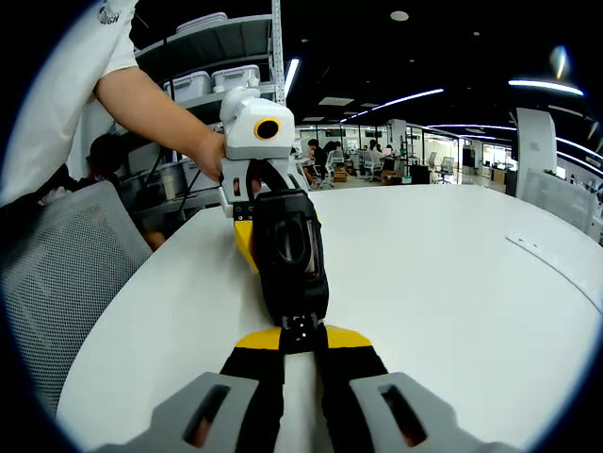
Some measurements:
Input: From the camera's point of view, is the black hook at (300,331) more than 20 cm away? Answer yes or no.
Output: no
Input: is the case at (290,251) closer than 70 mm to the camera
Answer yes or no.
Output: no
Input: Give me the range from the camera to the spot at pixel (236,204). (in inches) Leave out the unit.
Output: 7.1
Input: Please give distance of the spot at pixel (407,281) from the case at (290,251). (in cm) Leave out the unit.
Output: 11.7
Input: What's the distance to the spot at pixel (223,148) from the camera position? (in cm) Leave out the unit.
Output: 22.0
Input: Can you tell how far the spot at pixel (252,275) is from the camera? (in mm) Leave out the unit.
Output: 196
